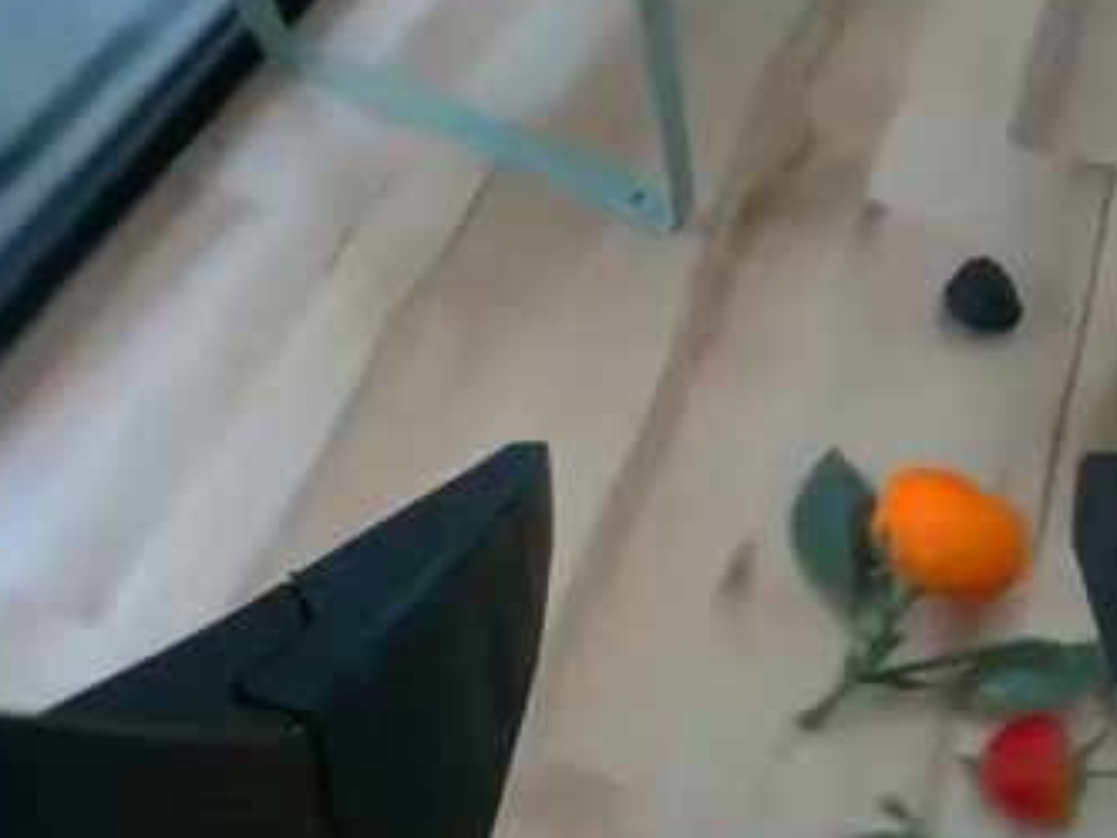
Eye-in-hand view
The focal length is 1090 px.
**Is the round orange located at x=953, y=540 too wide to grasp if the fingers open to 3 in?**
No

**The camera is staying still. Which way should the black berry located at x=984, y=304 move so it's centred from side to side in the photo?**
left

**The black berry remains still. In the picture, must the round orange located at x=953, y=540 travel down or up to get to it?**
up

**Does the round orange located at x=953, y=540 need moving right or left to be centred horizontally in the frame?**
left

